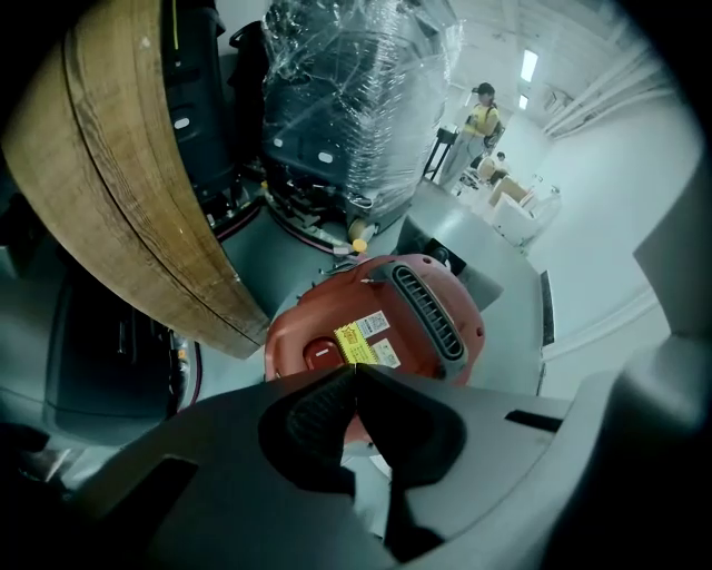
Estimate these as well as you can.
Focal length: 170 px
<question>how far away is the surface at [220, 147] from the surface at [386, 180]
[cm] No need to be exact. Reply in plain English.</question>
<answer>Just about 70 centimeters.</answer>
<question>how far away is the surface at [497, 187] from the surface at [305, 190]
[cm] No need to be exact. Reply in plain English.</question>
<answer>Just about 381 centimeters.</answer>
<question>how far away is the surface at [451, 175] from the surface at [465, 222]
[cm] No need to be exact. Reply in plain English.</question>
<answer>Just about 104 centimeters.</answer>
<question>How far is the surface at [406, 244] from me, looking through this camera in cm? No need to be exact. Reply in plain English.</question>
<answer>That's 39 centimeters.</answer>
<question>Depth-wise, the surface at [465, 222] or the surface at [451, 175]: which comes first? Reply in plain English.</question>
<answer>Looks like the surface at [465, 222].</answer>
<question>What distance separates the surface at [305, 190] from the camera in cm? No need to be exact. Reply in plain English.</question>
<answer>The camera is 67 centimeters from the surface at [305, 190].</answer>
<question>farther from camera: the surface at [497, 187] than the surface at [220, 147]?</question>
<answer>yes</answer>
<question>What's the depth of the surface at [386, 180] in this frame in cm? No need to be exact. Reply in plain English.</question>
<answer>59 centimeters.</answer>
